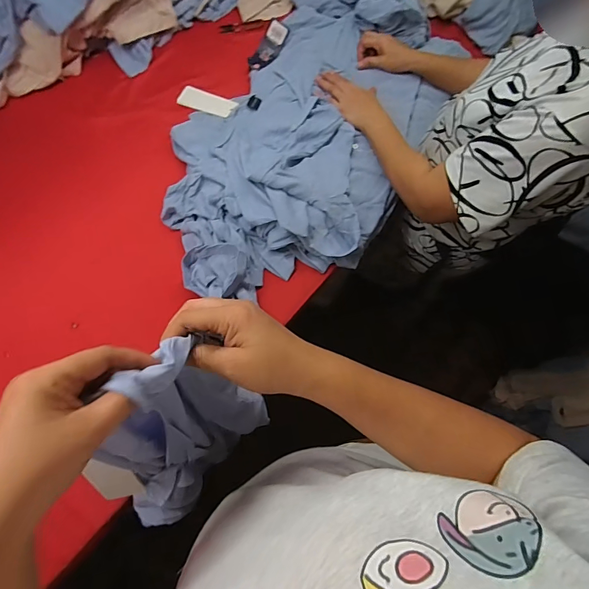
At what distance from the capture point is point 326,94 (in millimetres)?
767

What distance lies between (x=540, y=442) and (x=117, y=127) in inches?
34.06

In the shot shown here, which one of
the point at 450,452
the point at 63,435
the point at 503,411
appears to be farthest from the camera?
the point at 503,411

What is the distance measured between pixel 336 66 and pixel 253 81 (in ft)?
0.59

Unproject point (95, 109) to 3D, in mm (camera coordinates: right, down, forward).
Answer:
(-406, -378, 777)

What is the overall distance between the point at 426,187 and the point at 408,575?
21.36 inches

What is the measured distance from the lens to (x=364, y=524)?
24.1cm

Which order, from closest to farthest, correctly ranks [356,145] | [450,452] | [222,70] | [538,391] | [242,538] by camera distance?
[242,538] → [450,452] → [356,145] → [222,70] → [538,391]

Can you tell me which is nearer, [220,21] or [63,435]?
[63,435]

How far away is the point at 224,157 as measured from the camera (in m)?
0.69

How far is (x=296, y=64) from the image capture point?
0.80 meters

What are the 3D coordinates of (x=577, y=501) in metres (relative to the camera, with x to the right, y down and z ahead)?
(0.178, 0.130, 0.239)

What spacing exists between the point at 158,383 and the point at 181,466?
20.2 centimetres

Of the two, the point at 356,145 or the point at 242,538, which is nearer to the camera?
the point at 242,538

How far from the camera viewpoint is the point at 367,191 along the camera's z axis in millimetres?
731

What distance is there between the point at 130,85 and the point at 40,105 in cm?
17.9

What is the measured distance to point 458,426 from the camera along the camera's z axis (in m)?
0.34

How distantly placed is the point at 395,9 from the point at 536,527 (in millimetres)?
911

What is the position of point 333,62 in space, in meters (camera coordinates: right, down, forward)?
(0.083, -0.488, 0.800)

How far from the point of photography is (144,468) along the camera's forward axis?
398mm

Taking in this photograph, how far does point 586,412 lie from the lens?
0.88 metres

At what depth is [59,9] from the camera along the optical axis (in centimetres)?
65.6

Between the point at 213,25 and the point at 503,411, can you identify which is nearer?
the point at 213,25
